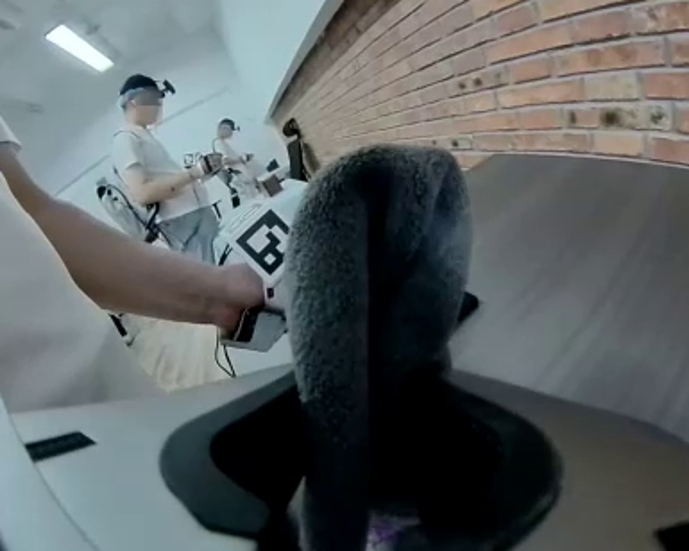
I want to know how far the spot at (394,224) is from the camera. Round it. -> Roughly 8cm from the viewpoint.
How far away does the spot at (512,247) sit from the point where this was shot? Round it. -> It's about 36cm away.
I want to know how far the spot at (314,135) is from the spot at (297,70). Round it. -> Straight line: 62cm.
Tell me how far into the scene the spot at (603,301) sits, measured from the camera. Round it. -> Its depth is about 23cm.
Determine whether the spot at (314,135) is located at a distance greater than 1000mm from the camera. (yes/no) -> Yes.
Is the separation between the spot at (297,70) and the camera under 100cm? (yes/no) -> No.
